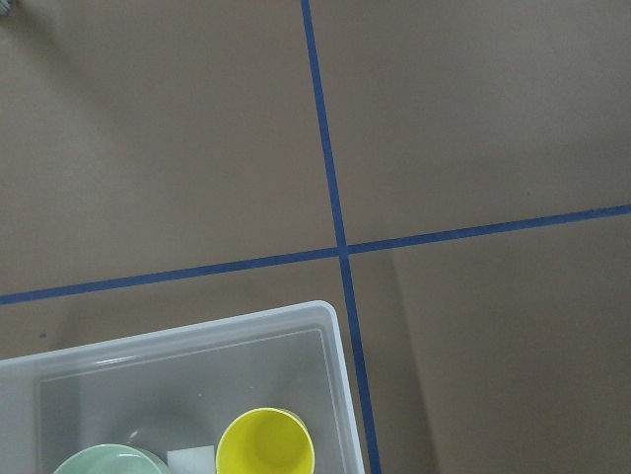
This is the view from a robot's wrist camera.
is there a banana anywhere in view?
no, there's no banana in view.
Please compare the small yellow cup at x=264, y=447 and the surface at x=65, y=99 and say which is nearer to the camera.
the small yellow cup at x=264, y=447
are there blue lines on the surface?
yes, they cross each other
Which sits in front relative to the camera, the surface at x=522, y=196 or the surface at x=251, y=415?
the surface at x=251, y=415
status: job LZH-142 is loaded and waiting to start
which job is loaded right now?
job LZH-142
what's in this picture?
a pale plastic tray holding a yellow cup, a light green round item and a small white piece sits on a brownish surface crossed by blue lines.
